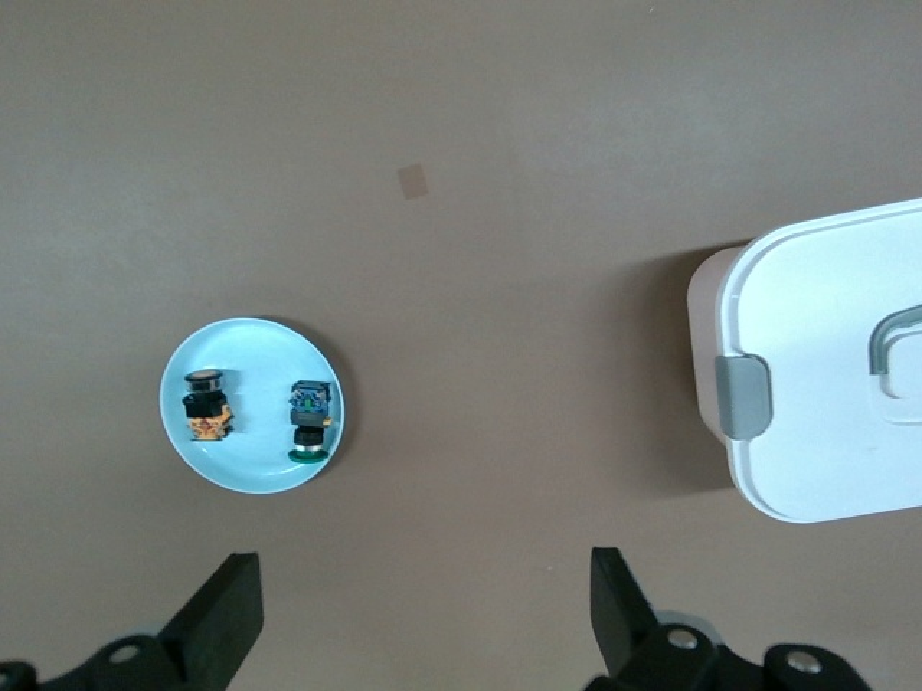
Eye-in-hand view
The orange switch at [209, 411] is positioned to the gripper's left.
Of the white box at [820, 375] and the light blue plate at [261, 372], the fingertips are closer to the white box.
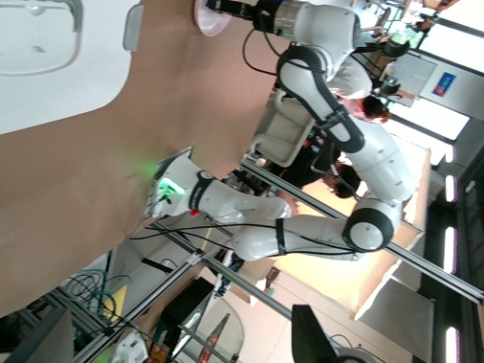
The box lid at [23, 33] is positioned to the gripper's left.
